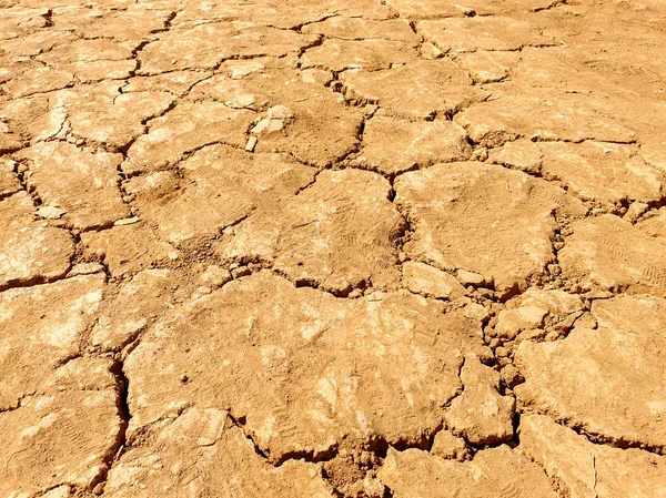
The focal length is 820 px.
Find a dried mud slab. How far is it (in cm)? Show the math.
Position in the image: (305, 365)
Opposite edges: (125, 365), (482, 352)
Size in pixels = √((482 − 125)² + (365 − 352)²) = 357 px
Actual size ≈ 40.0 cm
Depth = focal length × actual size ÷ size in pixels = 820 × 40.0 ÷ 357 = 91.9 cm
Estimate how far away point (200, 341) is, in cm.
94.5
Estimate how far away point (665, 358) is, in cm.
91.2
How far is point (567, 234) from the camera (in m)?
1.08
